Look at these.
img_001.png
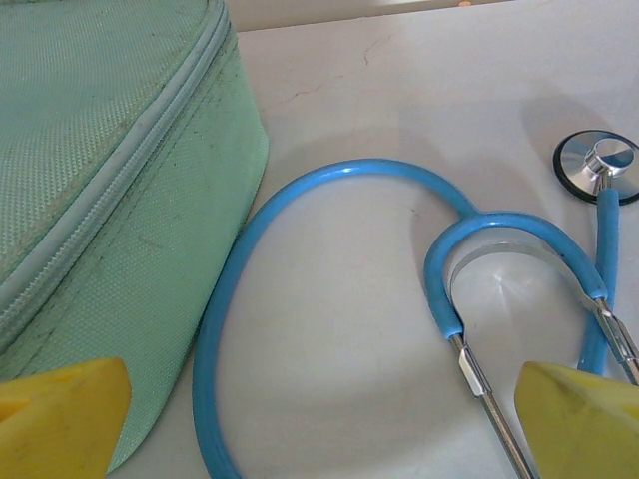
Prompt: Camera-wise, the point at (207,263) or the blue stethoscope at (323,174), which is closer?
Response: The point at (207,263).

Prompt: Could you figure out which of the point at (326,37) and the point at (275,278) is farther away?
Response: The point at (326,37).

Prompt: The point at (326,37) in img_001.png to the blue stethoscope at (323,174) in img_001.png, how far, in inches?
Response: 7.5 in.

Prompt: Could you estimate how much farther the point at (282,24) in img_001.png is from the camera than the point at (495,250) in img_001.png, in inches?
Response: 8.7 in.

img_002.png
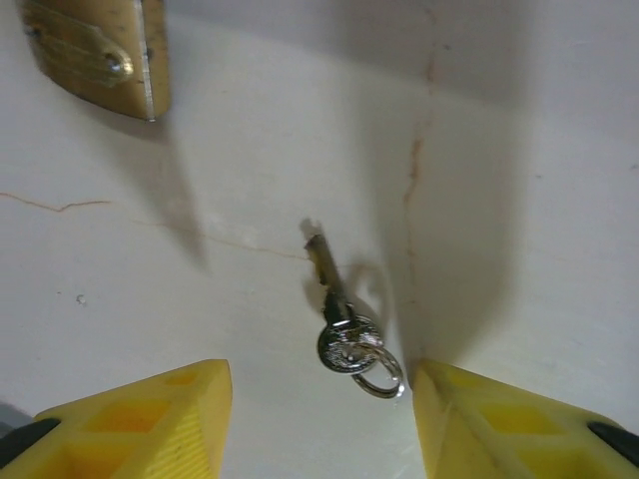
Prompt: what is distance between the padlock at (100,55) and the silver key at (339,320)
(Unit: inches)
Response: 2.9 in.

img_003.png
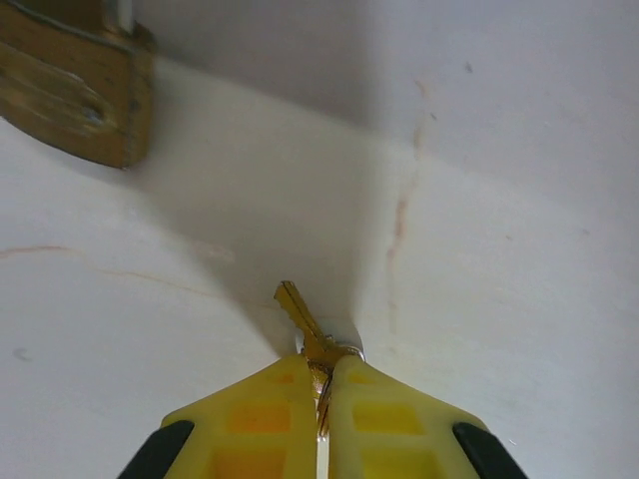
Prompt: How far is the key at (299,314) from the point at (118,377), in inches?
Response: 2.0 in.

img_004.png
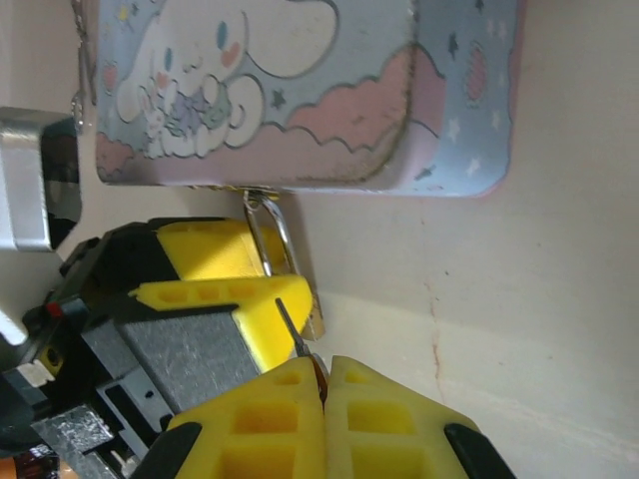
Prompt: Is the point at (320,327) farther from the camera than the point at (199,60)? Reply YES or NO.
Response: YES.

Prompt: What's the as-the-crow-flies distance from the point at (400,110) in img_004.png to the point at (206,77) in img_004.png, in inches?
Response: 3.0 in.

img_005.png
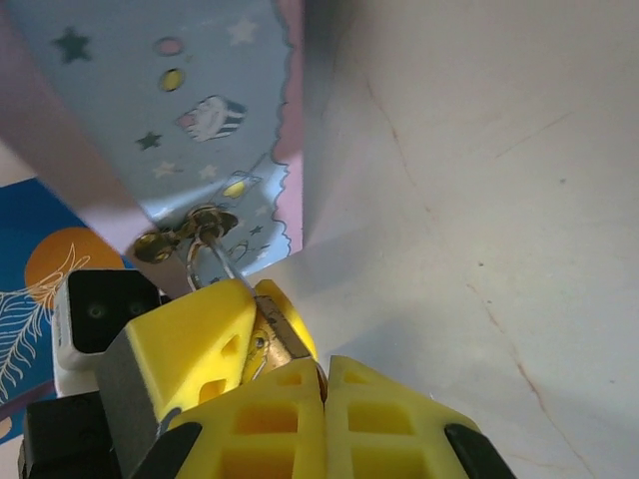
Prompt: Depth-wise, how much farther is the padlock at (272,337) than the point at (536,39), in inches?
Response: 1.7 in.

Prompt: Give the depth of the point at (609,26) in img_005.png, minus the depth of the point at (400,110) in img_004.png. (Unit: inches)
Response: -0.8 in.

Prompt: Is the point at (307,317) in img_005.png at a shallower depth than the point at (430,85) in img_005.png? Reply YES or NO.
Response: NO.

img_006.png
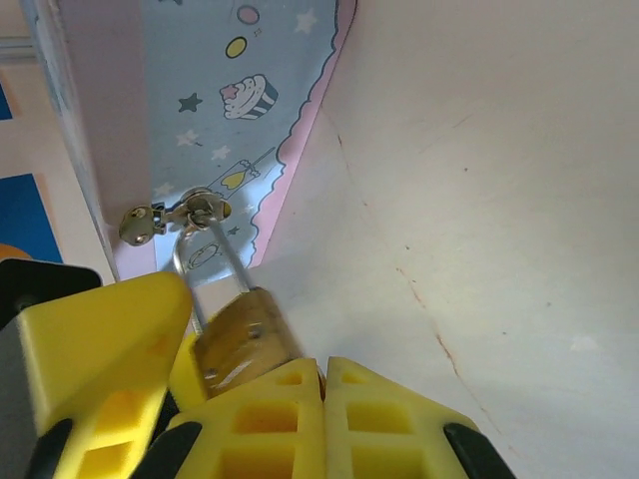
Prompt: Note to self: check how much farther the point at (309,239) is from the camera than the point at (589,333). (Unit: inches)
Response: 3.6 in.

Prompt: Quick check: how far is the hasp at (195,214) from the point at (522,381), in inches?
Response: 4.5 in.

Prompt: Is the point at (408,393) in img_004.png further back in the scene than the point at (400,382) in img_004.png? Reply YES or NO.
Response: NO.

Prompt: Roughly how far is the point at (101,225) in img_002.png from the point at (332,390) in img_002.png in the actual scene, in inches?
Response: 3.0 in.

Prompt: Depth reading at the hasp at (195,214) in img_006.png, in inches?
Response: 5.6 in.

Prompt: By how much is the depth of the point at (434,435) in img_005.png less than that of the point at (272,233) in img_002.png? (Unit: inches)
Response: 1.3 in.

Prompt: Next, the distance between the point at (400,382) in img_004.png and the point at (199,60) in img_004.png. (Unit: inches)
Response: 5.6 in.

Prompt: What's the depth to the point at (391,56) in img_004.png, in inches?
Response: 3.1 in.

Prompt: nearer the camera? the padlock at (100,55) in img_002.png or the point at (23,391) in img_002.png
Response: The padlock at (100,55) in img_002.png.

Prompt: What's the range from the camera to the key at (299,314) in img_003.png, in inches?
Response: 3.6 in.

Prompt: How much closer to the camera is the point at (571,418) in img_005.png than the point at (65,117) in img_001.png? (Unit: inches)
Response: 2.0 in.

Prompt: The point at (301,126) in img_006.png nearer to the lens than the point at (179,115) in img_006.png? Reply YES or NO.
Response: NO.

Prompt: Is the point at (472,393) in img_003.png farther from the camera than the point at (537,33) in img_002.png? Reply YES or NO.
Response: YES.

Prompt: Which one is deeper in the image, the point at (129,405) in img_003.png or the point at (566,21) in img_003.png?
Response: The point at (129,405) in img_003.png.

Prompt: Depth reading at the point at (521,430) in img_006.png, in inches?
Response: 4.1 in.

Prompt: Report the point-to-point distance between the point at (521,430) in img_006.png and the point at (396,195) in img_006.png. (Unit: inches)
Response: 2.9 in.

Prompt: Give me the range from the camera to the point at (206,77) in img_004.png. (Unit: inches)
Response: 4.9 in.

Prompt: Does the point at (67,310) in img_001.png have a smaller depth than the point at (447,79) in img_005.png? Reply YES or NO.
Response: NO.

